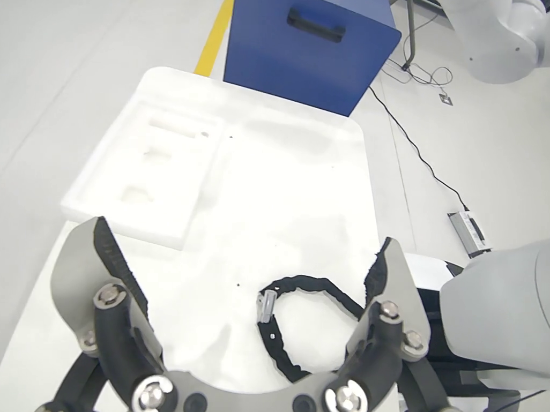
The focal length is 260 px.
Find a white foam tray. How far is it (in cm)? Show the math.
Pixel: (143, 177)
Edge pixels: (101, 140), (197, 202)
Span in the image = sqrt((197 - 101)**2 + (202 - 140)**2) = 114 px
Real span ~ 21.3 cm
Distance from the camera = focal length * real span / span in the image = 260 * 21.3 / 114 = 48.6 cm
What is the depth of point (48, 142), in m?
1.134
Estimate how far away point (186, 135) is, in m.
0.526
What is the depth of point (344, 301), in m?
0.451
